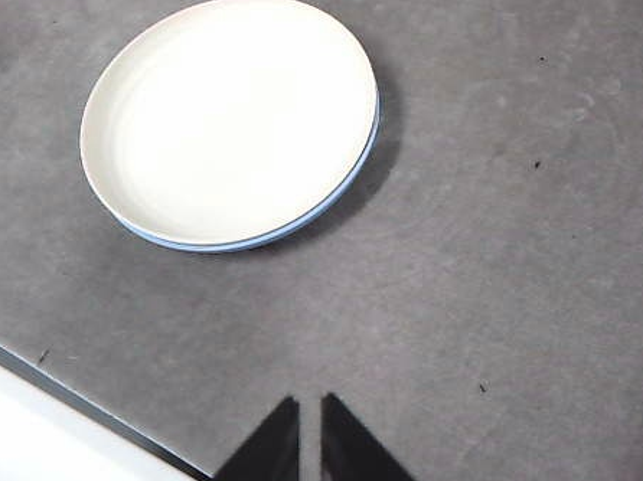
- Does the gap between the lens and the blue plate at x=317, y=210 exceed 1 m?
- No
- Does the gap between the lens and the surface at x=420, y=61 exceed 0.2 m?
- Yes
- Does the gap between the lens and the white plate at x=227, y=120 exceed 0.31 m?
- Yes
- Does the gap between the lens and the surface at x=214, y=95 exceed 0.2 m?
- Yes
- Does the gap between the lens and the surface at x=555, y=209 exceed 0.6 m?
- No
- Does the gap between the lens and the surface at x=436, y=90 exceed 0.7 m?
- No
